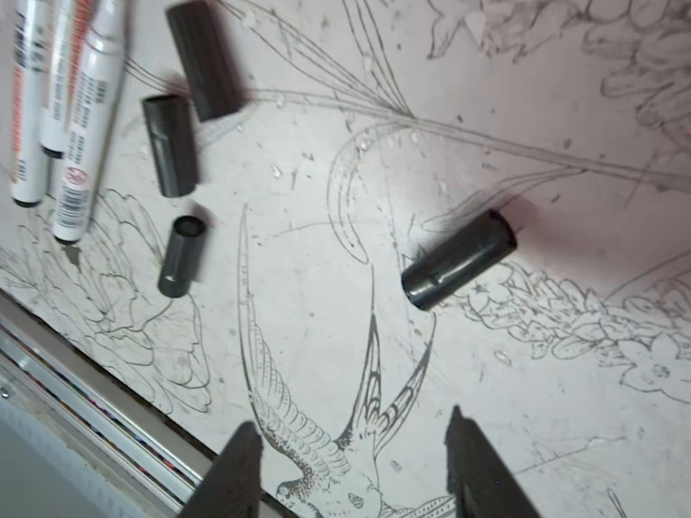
lens-to-lone black cap at (460, 259) distance: 12 centimetres
the spot at (472, 12) camera distance: 10 centimetres
line length the lone black cap at (460, 259) to the spot at (472, 12): 6 centimetres
